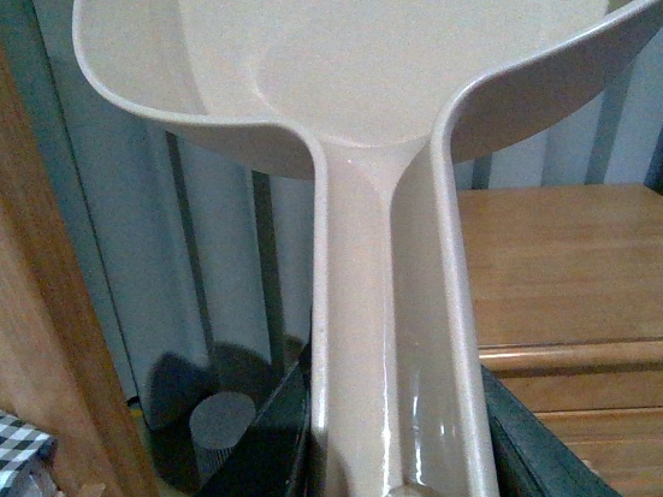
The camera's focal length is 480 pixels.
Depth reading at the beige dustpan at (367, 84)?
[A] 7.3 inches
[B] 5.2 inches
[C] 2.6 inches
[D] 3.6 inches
A
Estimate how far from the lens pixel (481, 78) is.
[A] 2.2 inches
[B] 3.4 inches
B
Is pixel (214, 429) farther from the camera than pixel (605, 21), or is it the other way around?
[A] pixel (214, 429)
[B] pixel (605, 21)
A
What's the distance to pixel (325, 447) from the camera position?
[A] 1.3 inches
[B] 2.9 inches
B
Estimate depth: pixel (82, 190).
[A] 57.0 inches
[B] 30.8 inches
B
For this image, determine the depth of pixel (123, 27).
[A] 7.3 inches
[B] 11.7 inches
A
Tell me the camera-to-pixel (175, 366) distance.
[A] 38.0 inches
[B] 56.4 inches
A
